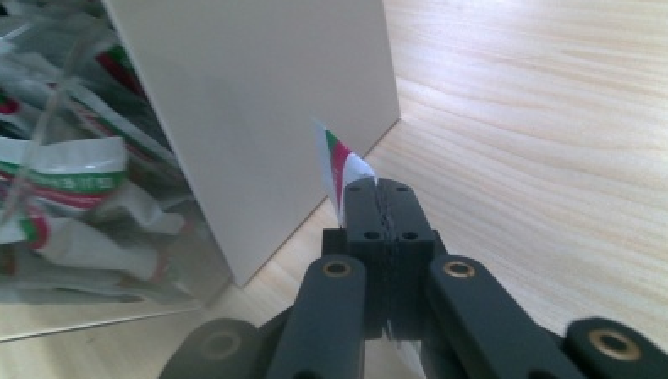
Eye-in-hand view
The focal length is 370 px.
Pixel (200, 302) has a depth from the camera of 16.9 cm.
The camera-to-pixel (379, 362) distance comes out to 13.9 cm.
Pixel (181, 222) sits 14.0 cm from the camera.
